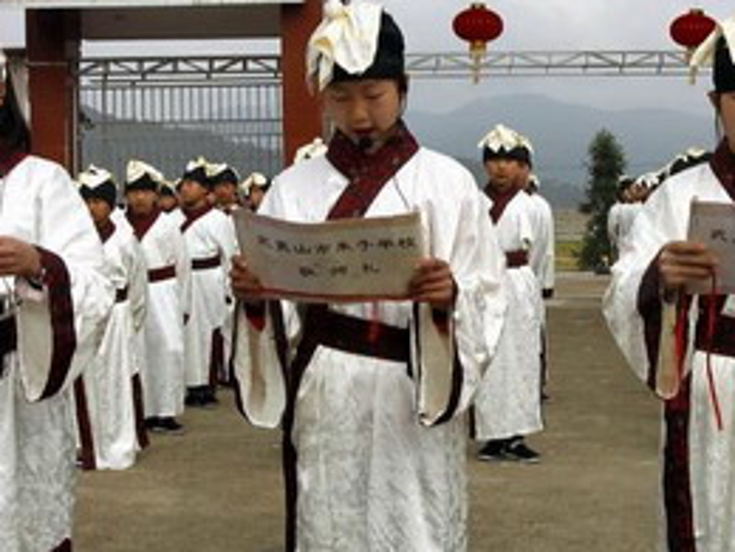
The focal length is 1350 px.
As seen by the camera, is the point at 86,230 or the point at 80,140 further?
the point at 80,140

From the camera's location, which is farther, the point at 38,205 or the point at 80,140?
the point at 80,140

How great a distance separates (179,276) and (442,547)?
8.04 m

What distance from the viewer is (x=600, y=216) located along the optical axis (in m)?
35.2

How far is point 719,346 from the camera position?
3385mm

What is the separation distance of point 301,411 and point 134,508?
4.47 m

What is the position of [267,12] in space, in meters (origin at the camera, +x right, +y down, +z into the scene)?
(-1.28, -3.43, 18.15)

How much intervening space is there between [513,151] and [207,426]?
3405mm

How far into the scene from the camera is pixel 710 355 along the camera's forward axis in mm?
3382

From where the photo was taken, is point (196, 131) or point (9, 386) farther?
point (196, 131)

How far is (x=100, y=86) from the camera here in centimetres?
1741

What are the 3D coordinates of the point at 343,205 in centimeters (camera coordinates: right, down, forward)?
(-6, -18, 356)

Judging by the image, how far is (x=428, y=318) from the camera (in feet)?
11.2

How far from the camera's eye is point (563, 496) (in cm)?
766

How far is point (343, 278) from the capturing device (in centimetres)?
329

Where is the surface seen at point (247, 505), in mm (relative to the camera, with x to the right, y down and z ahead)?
(-676, 1306, 7816)

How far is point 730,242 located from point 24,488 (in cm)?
195

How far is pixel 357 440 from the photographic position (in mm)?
3503

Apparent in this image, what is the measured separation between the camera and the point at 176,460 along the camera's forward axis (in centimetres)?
948

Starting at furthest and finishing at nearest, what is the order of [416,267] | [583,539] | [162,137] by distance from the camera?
[162,137] > [583,539] > [416,267]

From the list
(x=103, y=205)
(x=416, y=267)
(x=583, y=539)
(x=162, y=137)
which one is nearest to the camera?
(x=416, y=267)

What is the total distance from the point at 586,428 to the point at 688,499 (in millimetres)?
7070

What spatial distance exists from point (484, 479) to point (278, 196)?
490 cm
